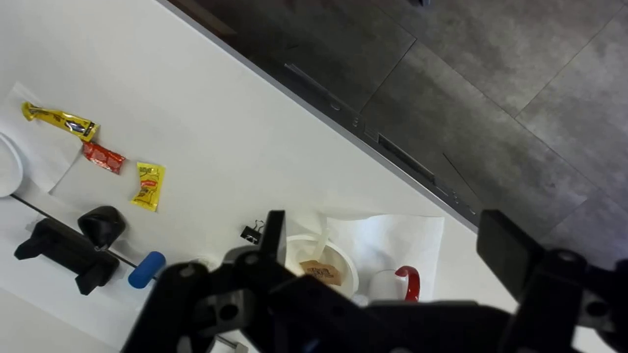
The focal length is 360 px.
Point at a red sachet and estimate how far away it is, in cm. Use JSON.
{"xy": [104, 157], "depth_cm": 52.6}
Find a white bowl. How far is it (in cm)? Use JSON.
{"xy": [352, 267], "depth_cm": 50.7}
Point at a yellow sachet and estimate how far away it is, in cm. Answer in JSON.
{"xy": [149, 187], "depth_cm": 54.9}
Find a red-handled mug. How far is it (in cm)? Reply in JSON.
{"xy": [411, 285], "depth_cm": 47.6}
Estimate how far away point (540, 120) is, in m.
1.294
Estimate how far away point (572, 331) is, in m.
0.078
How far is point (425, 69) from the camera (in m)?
1.270
